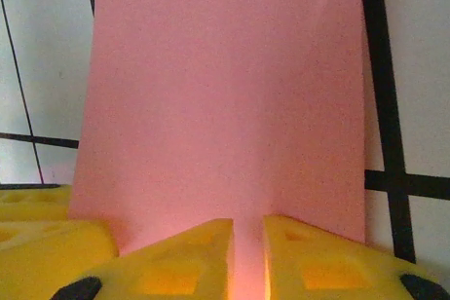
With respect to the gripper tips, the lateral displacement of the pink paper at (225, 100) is 0.6 cm left.
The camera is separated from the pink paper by 9.6 cm.
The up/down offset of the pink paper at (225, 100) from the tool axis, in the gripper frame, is 2.8 cm up.
